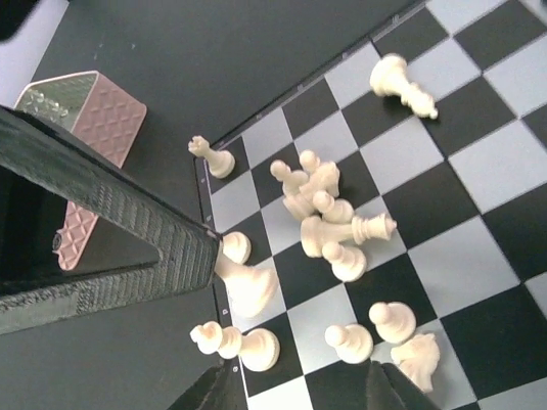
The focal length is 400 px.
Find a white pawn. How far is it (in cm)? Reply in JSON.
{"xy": [351, 339], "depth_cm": 15.9}
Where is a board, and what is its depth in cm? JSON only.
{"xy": [499, 189], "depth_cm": 15.9}
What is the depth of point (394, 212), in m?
0.180
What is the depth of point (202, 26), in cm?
37.1
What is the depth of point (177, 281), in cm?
11.4
